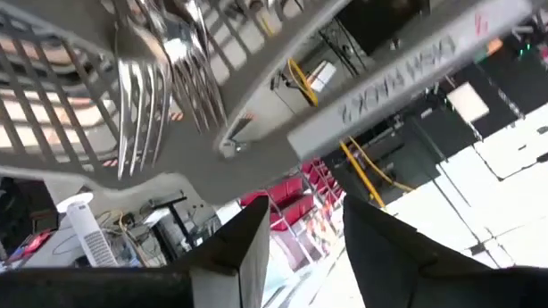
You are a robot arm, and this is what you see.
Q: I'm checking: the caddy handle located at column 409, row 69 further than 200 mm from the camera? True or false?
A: false
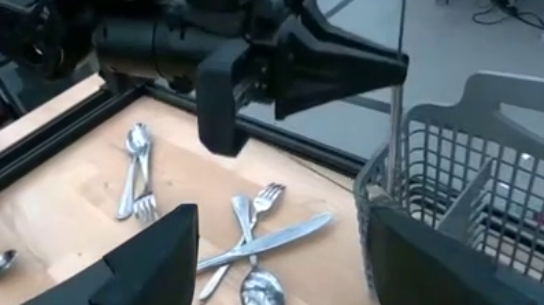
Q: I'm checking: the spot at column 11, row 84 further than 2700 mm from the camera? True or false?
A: false
